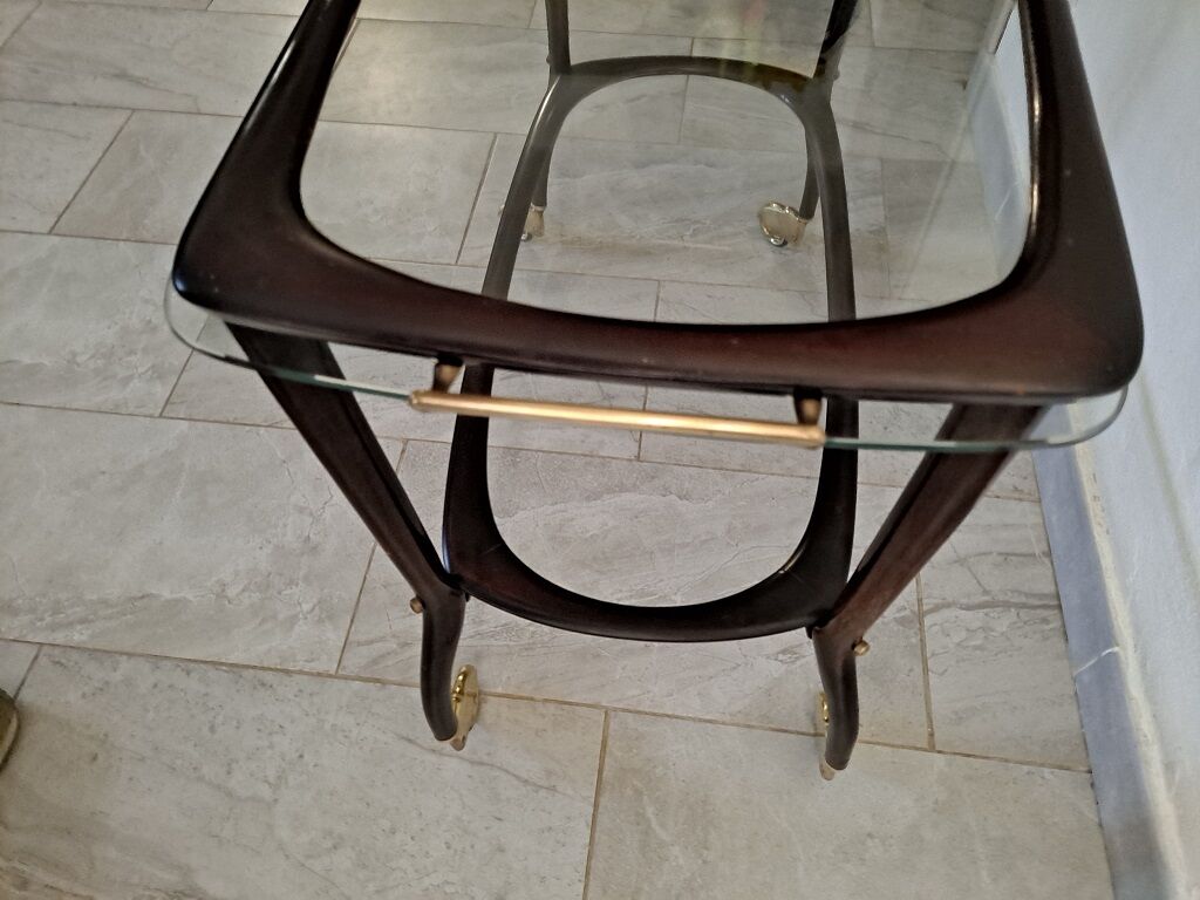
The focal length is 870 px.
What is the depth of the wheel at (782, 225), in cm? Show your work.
Opposite edges: (758, 223), (808, 223)
True span ≈ 7.2 cm
Span in the image = 808 − 758 = 50 px
Depth = focal length × true span / span in the image = 870 × 7.2 / 50 = 125.3 cm
